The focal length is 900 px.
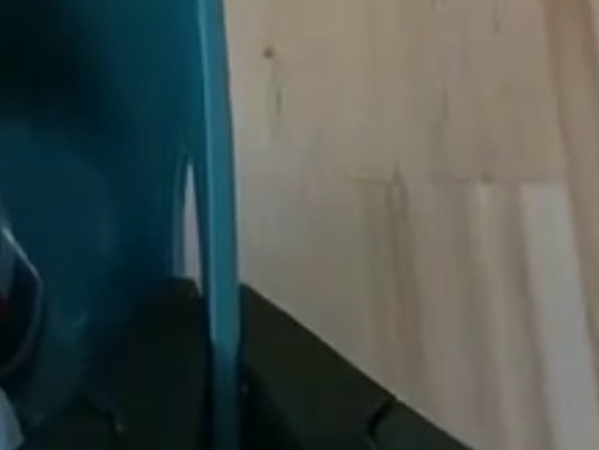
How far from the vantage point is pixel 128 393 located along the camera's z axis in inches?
2.92

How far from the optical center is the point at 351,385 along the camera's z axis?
0.262 feet

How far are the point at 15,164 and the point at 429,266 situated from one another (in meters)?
0.078

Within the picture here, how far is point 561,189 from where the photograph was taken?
180 mm

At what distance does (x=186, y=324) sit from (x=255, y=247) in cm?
7.9

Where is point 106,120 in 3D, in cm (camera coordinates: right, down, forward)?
(-3.4, -1.8, 15.4)

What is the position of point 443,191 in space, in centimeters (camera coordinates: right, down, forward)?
(2.6, -0.6, 17.6)

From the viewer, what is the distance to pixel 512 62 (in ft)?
0.612

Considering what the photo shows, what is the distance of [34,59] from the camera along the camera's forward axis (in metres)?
0.151

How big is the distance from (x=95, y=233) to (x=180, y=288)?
0.057 meters

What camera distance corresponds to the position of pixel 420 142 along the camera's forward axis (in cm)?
17.9

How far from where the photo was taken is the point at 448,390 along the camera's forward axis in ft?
0.543

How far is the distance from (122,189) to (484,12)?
84 mm

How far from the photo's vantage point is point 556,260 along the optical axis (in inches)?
6.90

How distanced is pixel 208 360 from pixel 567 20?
13.4 cm

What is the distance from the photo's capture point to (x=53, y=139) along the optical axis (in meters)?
0.158

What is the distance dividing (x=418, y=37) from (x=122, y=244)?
0.075 m

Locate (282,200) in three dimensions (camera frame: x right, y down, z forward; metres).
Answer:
(-0.004, -0.005, 0.171)
